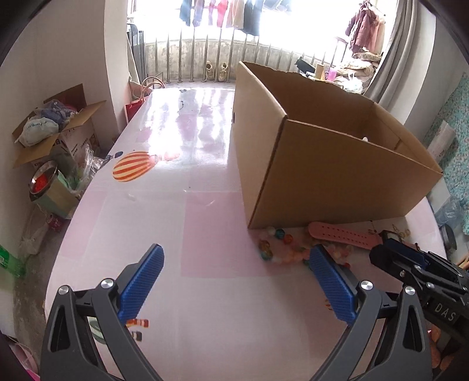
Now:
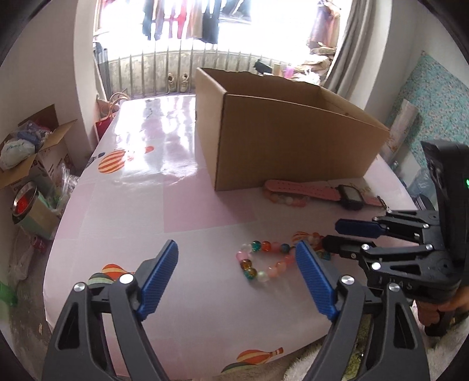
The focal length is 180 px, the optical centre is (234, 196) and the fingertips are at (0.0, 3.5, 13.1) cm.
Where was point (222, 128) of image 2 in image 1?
[272, 160]
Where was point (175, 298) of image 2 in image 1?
[185, 358]
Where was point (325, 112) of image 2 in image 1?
[388, 152]
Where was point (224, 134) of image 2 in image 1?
[274, 165]
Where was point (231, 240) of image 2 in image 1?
[258, 296]
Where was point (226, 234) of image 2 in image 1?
[253, 288]
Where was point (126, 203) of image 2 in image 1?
[139, 228]
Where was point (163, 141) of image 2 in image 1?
[192, 146]
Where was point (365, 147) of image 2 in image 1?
[418, 188]
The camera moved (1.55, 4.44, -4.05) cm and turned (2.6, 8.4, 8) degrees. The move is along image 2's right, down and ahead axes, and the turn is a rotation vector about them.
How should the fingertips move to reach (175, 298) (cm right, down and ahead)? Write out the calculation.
Same point in image 1: (185, 358)
Lens distortion: too large to triangulate
Estimated depth ≈ 12.4 cm
Right of the camera ≈ -4.8 cm
Down from the camera ≈ 8.2 cm
Offset = (right, down, depth) − fingertips = (-4.8, 8.2, 12.4) − (0.0, 3.5, 13.1) = (-4.8, 4.7, -0.7) cm
Between the fingers? no
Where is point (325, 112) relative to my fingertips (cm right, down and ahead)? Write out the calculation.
Same point in image 1: (388, 152)
Lens distortion: large, but it mostly cancels out here
Without the rotation = (388, 152) rotated by (-2.6, -8.4, -8) degrees = (340, 148)
Disparity in y = 148 − 112 = 36 px
Pixels from centre = 148 − 196 = -48 px
Depth = (focal length × move down − pixels from centre × move ahead) ÷ disparity = (180 × 4.44 − (-48) × (-4.05)) ÷ 36 = (799.2 − 194.4) ÷ 36 = 604.8 ÷ 36 = 16.8 cm
Right of the camera ≈ 10.3 cm
Down from the camera ≈ -9.5 cm
Offset = (right, down, depth) − fingertips = (10.3, -9.5, 16.8) − (0.0, 3.5, 13.1) = (10.3, -13.0, 3.7) cm
Between the fingers? no
